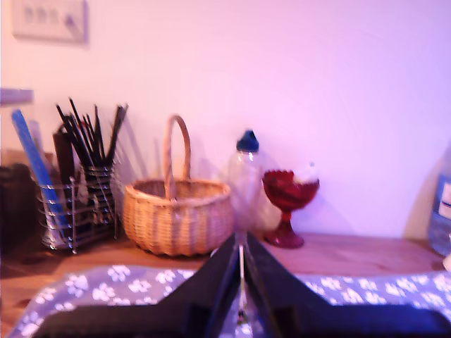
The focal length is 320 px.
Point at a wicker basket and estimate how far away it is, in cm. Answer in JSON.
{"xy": [174, 217], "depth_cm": 56.6}
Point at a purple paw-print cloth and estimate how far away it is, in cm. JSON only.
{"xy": [124, 285], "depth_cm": 50.2}
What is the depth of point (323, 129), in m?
0.727
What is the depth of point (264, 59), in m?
0.686
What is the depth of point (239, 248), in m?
0.111
